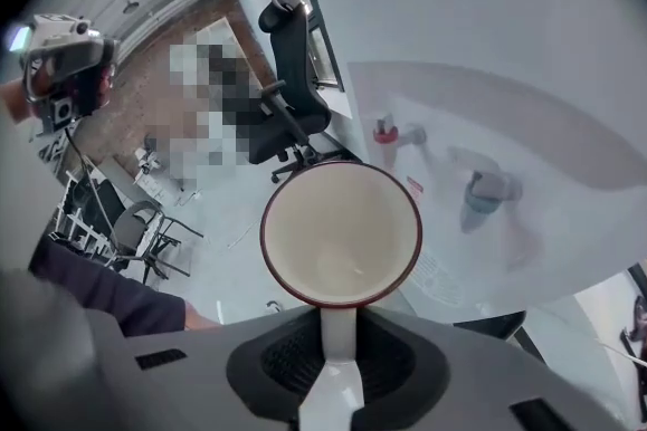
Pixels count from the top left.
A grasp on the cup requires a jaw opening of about 8.6 centimeters.
